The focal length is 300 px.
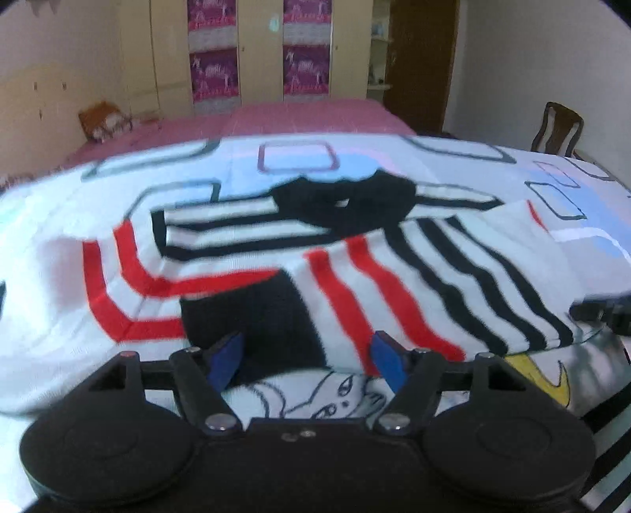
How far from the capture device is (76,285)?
0.602 ft

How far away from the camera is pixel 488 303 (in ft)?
0.598

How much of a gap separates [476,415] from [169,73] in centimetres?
259.8

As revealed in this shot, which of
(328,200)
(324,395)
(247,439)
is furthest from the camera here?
(328,200)

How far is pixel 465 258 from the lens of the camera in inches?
8.35

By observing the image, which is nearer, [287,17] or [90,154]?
[90,154]

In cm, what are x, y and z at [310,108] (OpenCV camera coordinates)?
(0.6, -92.9, 152.6)

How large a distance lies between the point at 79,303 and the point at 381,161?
38.1cm

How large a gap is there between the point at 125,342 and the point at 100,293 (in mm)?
61

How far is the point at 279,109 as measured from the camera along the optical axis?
152.7 centimetres

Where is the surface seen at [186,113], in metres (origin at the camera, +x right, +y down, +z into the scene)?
(-1.018, -1.279, 2.028)

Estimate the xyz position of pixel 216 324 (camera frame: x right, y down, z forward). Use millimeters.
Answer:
(-53, 32, 160)

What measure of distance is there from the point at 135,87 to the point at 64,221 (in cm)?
232.6

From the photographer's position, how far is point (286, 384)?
0.485ft

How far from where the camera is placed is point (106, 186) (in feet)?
1.087

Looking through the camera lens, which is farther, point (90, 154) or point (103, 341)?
point (90, 154)

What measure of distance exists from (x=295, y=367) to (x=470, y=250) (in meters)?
0.171

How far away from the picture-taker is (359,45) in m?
1.900

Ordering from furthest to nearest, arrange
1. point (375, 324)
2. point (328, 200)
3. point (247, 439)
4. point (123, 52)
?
point (123, 52)
point (328, 200)
point (375, 324)
point (247, 439)

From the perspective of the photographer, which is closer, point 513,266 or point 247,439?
point 247,439

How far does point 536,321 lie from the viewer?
0.170 metres

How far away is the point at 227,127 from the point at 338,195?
1248mm

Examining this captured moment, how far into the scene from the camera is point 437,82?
2.535 meters
